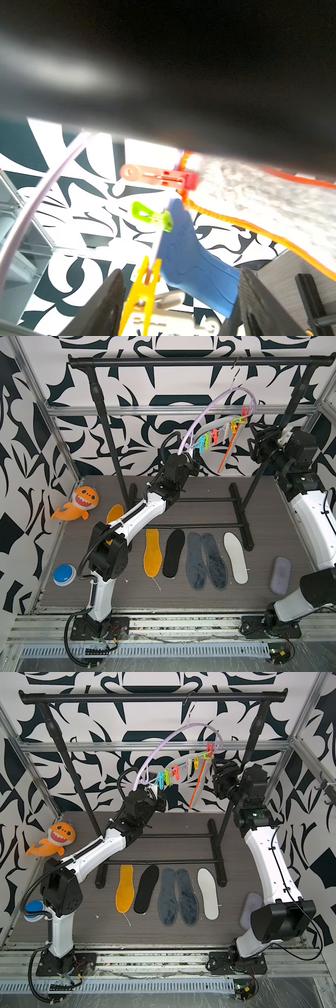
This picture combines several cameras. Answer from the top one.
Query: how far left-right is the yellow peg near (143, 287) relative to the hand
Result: Left by 2.3 centimetres
